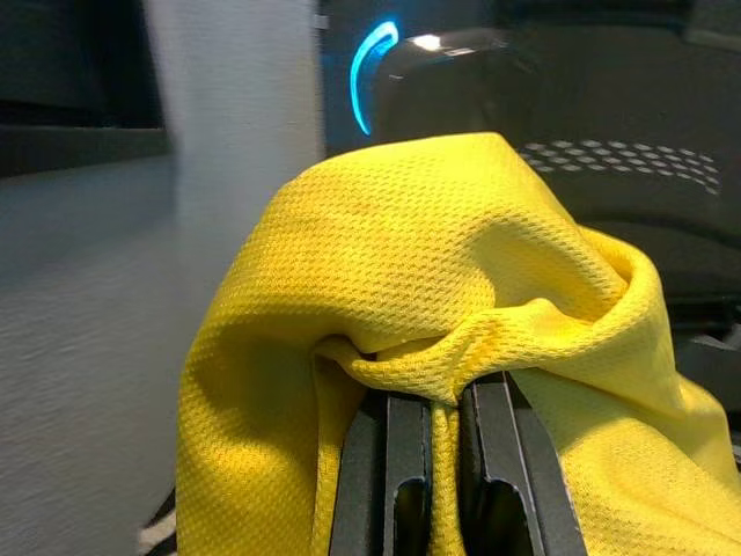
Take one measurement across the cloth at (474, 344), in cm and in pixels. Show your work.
True size: about 10.3 cm
Opposite edges: (193, 344), (670, 344)
Size in pixels = 670 - 193 = 477 px
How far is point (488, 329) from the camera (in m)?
0.082
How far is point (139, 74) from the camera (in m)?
0.456
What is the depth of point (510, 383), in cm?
8.1
